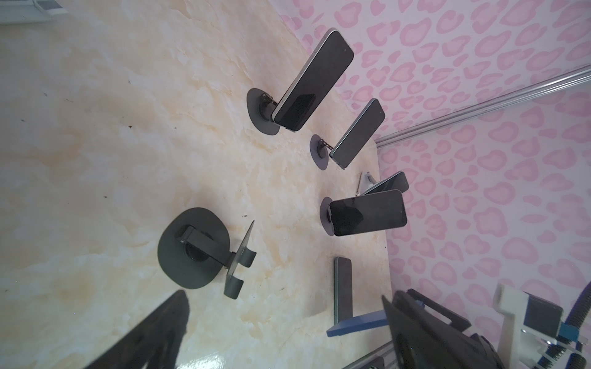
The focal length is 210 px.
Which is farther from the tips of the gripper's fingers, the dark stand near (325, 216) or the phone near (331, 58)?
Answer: The dark stand.
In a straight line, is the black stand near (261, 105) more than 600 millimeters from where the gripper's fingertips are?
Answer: No.
